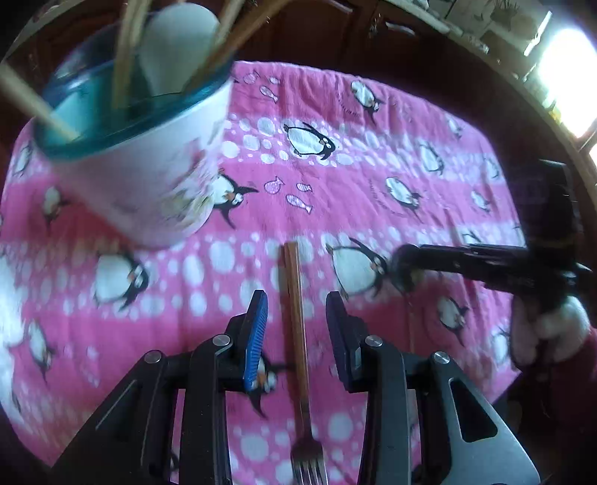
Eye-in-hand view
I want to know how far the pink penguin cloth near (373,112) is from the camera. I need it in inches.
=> 9.9
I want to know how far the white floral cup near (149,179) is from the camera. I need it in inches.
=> 3.3
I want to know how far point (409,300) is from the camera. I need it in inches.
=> 7.1
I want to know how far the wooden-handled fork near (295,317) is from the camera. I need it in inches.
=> 6.1
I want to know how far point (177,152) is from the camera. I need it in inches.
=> 3.3
